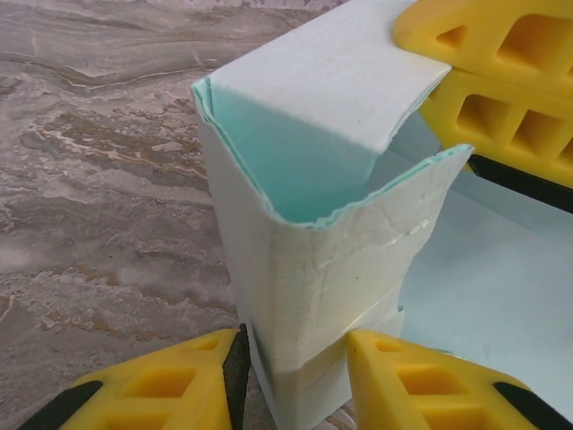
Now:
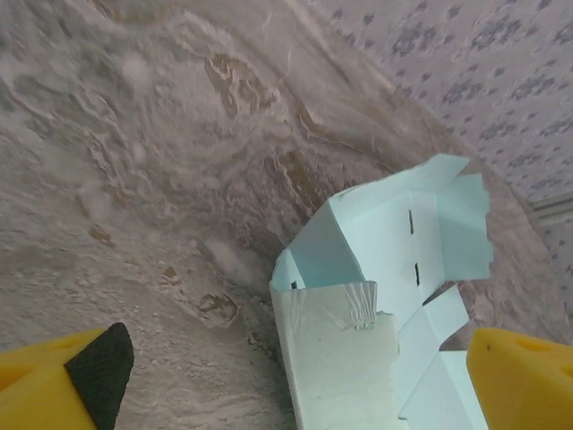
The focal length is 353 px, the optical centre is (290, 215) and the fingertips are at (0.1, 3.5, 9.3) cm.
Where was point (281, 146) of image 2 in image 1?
[45, 116]
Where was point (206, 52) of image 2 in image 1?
out of view
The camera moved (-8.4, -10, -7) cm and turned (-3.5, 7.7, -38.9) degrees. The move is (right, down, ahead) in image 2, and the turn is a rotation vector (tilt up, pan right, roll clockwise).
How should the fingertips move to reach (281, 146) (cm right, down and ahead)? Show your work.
In image 1: (45, 116)
Lens distortion: small
Corrected for the turn = (45, 116) rotated by (3.5, -7.7, 38.9) degrees = (106, -84)
Parallax in y = -84 - 146 = -230 px
Pixels from centre = -84 - 215 = -299 px
Depth = (focal length * move down - pixels from centre * move ahead) / parallax = (353 * (-10) - (-299) * (-7)) / (-230) = (-3530 - 2093) / (-230) = -5623 / (-230) = 24.4 cm
Right of the camera = (x - centre x) * depth / focal length = (281 - 290) * 24.4 / 353 = -0.6 cm
Down from the camera = (y - centre y) * depth / focal length = (146 - 215) * 24.4 / 353 = -4.8 cm
Offset = (right, down, depth) - fingertips = (-0.6, -4.8, 24.4) - (0.1, 3.5, 9.3) = (-0.7, -8.3, 15.1) cm
Would closing now pinch that exact spot? no
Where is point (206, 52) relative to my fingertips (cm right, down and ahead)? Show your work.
In image 1: out of view, so can't triangulate
Estimated depth: about 22.0 cm
Right of the camera: about -5.3 cm
Down from the camera: about -10.3 cm
Offset = (right, down, depth) - fingertips = (-5.3, -10.3, 22.0) - (0.1, 3.5, 9.3) = (-5.4, -13.8, 12.7) cm
Would closing now pinch that exact spot? no
